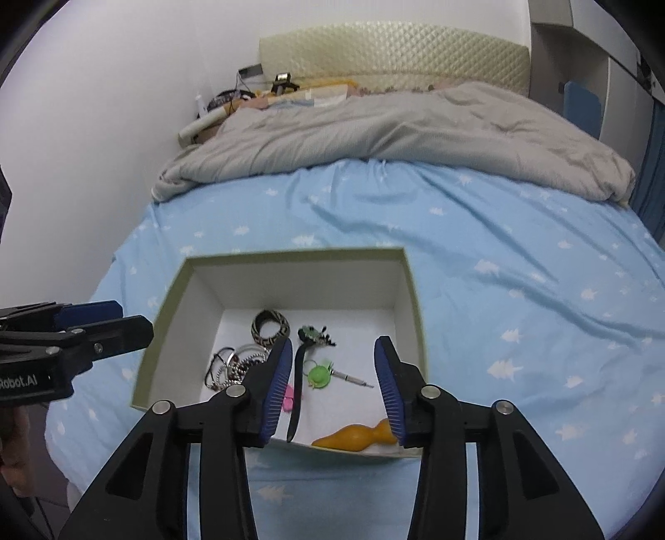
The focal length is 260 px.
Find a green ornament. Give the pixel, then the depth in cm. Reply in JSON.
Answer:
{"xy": [311, 335], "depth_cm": 28.5}

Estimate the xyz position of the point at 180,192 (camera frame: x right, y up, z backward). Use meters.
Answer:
(-0.442, 0.248, -0.628)

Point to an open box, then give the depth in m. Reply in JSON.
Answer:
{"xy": [291, 254], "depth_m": 0.245}

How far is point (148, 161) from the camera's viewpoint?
0.965 m

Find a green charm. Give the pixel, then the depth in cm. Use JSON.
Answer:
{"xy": [318, 374], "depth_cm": 26.1}

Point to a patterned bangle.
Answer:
[270,328]

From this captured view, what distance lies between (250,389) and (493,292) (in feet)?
1.085

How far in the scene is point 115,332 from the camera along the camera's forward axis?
0.092m

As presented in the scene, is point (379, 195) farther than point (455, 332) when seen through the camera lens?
Yes

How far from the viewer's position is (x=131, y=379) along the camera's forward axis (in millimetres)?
272

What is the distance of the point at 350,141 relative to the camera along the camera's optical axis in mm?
535

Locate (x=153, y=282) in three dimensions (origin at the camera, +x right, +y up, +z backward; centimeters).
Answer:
(-33.6, -1.1, -39.9)

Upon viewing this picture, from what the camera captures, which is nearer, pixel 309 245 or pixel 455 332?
pixel 455 332

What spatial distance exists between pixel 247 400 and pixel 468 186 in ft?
1.792

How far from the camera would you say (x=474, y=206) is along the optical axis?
1.347ft

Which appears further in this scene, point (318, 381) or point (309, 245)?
point (309, 245)

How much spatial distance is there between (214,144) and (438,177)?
2.088 ft

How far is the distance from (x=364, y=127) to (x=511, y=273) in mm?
453

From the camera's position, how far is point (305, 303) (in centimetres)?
30.7

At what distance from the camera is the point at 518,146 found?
47.2 centimetres

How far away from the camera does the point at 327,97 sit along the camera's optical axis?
103.9 centimetres
